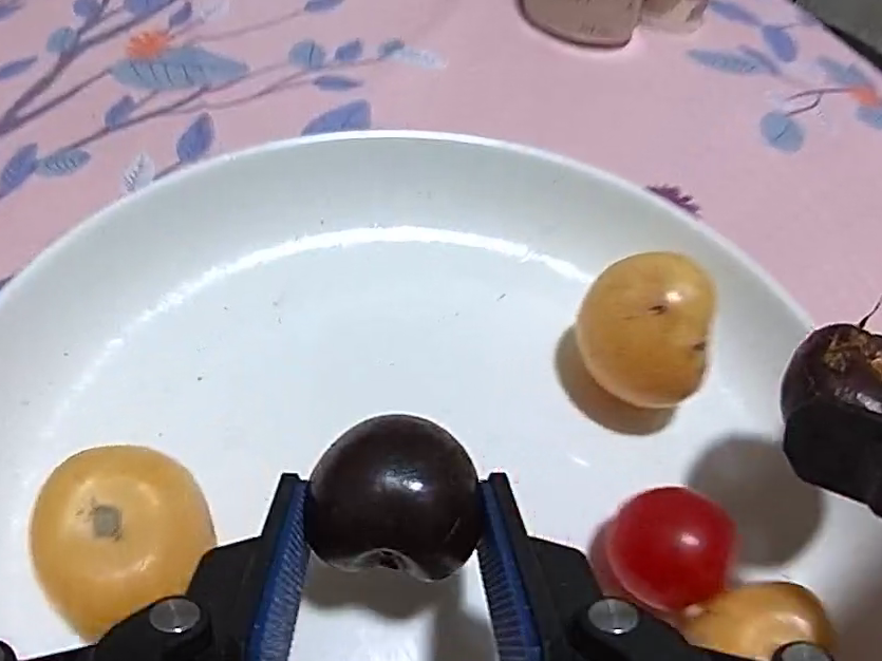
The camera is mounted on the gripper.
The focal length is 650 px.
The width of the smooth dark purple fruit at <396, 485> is 3.1 centimeters.
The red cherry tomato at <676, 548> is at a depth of 12.8 centimeters.
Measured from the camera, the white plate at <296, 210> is 19.5 centimeters away.
